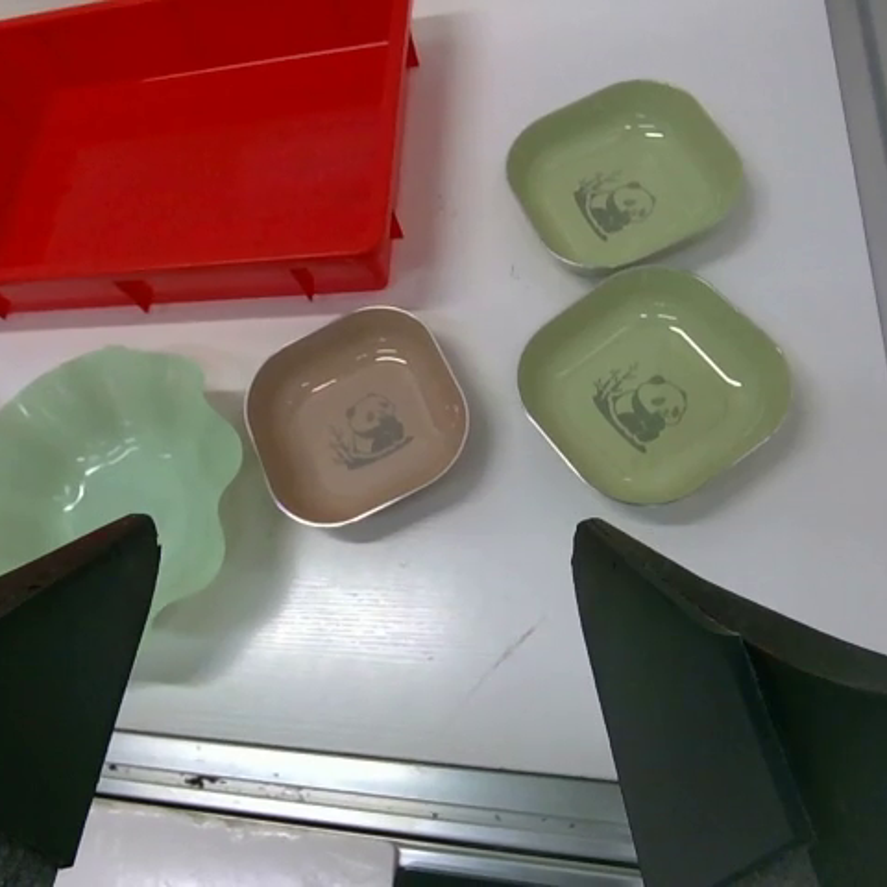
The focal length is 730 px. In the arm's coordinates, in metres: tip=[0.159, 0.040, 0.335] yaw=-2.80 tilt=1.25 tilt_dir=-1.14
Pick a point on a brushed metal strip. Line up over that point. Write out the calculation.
Brushed metal strip: at (374, 788)
Going straight down, the gripper lands at: (521, 654)
Error right in the image ≈ -0.093 m
Error up in the image ≈ -0.077 m
Image right, in the arm's axes = (cos(yaw), sin(yaw)) = (cos(-2.80), sin(-2.80)) = (-0.942, -0.335)
Image up, in the arm's axes = (-sin(yaw), cos(yaw)) = (0.335, -0.942)
Move = error right · image right + error up · image up = -0.093 · (-0.942, -0.335) + (-0.077) · (0.335, -0.942) = (0.062, 0.104) m
Goal = tip + move = (0.159, 0.040) + (0.062, 0.104) = (0.221, 0.144) m
Length of the move = √(0.062² + 0.104²) = 0.121 m
Lined up before the move (within 0.02 m)? 0.121 ≥ 0.02, so no
